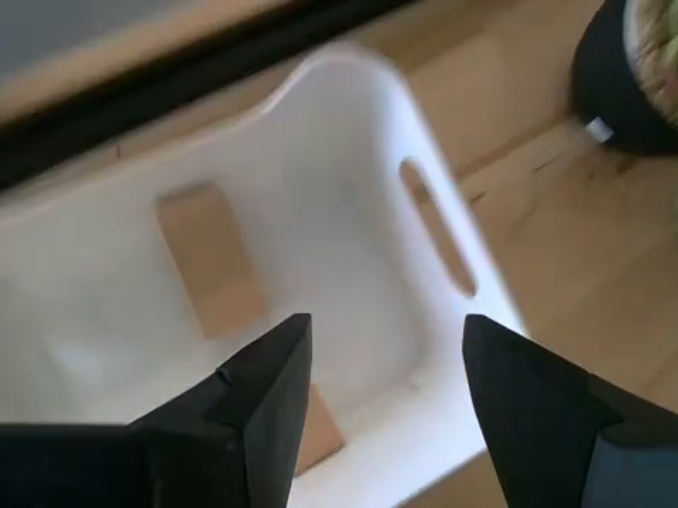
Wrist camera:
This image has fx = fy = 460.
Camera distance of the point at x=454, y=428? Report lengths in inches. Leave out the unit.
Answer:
6.3
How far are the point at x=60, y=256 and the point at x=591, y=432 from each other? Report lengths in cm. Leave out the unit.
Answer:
20.8
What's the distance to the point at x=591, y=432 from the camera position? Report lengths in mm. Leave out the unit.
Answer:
58
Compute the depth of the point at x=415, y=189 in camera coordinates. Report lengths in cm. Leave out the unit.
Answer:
17.9
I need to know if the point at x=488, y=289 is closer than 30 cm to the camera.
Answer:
Yes.
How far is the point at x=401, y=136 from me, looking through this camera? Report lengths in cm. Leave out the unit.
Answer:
16.3
